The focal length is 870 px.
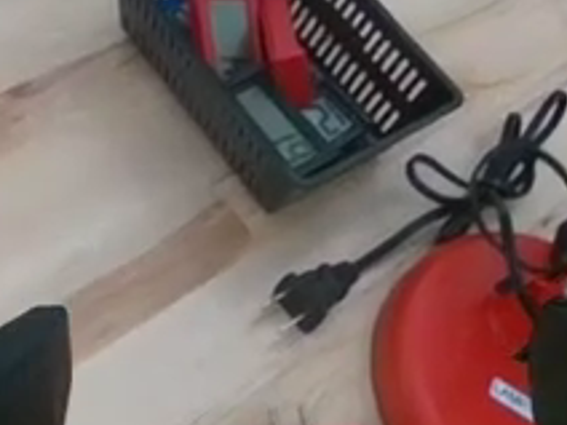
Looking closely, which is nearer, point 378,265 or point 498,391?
point 498,391

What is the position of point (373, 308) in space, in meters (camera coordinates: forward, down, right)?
(0.412, 0.045, 0.041)

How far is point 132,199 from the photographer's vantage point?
400 millimetres

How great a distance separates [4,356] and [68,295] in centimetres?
28.7

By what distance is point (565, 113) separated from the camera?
20.92 inches

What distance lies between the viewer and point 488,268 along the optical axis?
413 millimetres

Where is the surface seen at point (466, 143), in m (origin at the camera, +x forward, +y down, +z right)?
(0.492, -0.039, 0.101)

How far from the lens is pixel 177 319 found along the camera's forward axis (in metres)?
0.376

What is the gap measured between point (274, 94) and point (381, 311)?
4.55 inches

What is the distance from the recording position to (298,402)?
37.6cm

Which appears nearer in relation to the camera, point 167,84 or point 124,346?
point 124,346

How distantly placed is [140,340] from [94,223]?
5.9 centimetres

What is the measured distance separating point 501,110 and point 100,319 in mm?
275

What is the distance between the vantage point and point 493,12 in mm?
561

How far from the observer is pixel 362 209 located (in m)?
0.440

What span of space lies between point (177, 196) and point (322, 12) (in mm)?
135

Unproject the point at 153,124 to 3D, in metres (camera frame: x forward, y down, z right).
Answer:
(0.426, -0.044, -0.065)

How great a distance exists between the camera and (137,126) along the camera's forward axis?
0.421 metres

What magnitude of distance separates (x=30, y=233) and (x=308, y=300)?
126 millimetres

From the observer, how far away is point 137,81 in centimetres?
43.5
